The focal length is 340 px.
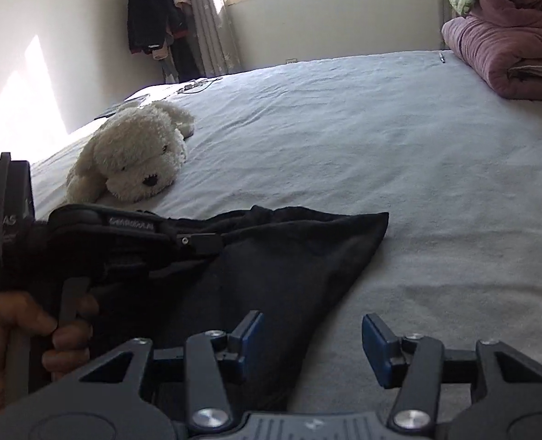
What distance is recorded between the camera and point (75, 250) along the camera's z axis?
187 millimetres

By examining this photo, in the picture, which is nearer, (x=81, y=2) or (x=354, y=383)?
(x=354, y=383)

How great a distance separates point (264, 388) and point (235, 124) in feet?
1.761

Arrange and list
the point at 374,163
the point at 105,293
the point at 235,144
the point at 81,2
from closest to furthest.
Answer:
the point at 105,293
the point at 374,163
the point at 235,144
the point at 81,2

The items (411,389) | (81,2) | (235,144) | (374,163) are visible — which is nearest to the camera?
(411,389)

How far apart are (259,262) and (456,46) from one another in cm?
82.5

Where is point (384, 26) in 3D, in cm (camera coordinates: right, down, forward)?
(67.4, -123.0, 182.0)

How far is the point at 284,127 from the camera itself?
0.537 meters

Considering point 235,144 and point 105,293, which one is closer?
point 105,293

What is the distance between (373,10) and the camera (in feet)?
5.890

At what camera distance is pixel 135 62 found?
2168 mm

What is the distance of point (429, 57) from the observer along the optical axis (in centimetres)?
89.2

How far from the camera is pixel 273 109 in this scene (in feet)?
2.144

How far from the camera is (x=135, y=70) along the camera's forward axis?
7.199 feet

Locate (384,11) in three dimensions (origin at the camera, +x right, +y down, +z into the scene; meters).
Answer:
(0.664, -1.320, 1.767)

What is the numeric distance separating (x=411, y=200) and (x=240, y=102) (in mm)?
611

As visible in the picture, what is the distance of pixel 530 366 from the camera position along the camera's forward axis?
0.060 metres

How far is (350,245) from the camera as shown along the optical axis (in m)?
0.241

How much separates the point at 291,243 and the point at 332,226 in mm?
34

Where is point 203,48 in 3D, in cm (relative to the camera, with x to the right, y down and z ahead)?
(-51.3, -122.7, 220.8)

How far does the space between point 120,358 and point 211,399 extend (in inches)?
1.20

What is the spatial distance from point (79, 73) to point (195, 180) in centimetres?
197.3

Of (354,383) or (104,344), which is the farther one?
(104,344)
